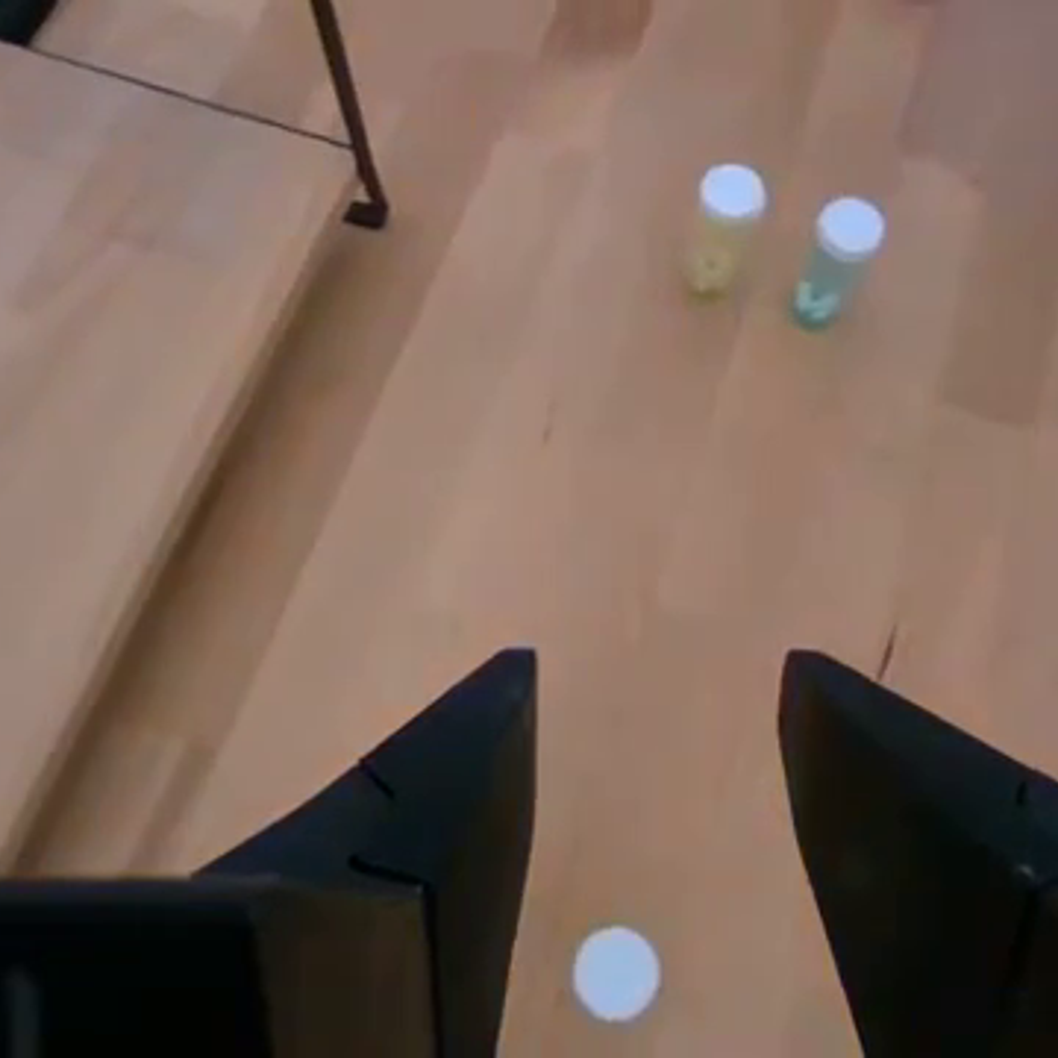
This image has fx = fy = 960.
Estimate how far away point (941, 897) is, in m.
0.067
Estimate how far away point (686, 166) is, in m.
0.467
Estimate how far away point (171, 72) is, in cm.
47.2
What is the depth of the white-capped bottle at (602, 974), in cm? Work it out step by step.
Actual span: about 2.8 cm
Opposite edges: (571, 974), (659, 974)
Span in the image = 659 - 571 = 88 px
Distance from the camera = focal length * actual span / span in the image = 960 * 2.8 / 88 = 30.5 cm
